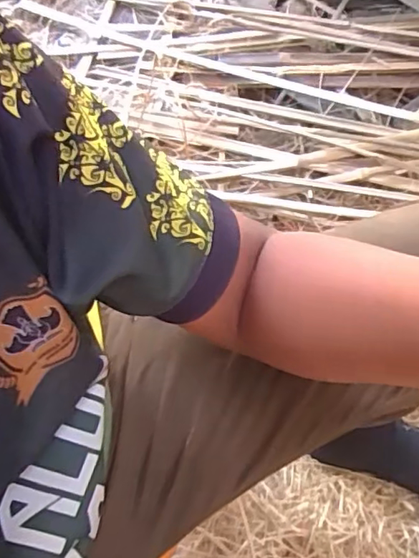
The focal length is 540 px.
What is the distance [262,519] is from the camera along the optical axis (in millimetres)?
676

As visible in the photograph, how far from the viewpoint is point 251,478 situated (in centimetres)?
42.1

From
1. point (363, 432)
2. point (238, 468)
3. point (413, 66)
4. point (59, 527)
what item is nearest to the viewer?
point (59, 527)

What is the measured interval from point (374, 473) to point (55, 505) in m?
0.495

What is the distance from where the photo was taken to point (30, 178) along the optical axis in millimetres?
238

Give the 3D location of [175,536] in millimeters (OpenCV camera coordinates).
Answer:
(-24, 197, 442)

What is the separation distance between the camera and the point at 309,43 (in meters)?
0.939

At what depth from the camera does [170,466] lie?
0.414 metres

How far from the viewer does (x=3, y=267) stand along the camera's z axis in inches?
9.97

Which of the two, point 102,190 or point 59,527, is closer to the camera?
point 102,190

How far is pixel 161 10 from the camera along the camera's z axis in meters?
0.994

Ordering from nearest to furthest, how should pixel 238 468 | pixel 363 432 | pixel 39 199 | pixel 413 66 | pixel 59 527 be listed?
pixel 39 199, pixel 59 527, pixel 238 468, pixel 363 432, pixel 413 66

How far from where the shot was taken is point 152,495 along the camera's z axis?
0.419 m

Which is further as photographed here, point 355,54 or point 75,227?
point 355,54

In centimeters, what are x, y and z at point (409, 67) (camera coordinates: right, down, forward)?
(36.1, -38.3, 90.4)

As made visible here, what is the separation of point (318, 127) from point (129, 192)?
2.298ft

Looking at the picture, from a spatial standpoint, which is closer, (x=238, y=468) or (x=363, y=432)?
(x=238, y=468)

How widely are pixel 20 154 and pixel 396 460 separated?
62.6 cm

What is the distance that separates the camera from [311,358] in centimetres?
28.4

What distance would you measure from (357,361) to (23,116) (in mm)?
183

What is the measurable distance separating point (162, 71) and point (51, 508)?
0.778m

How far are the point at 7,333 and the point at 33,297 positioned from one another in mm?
22

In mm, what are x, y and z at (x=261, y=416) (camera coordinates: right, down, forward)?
(38, 94, 384)
